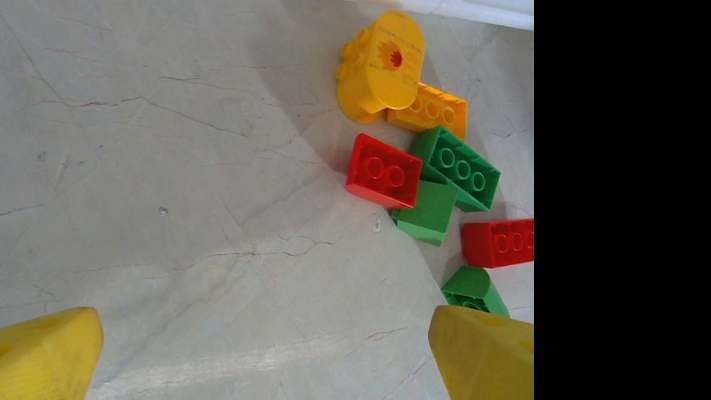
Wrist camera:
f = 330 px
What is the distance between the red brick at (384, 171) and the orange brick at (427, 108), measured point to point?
0.072 meters
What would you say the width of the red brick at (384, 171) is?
0.035 meters
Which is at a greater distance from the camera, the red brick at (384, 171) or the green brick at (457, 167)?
the green brick
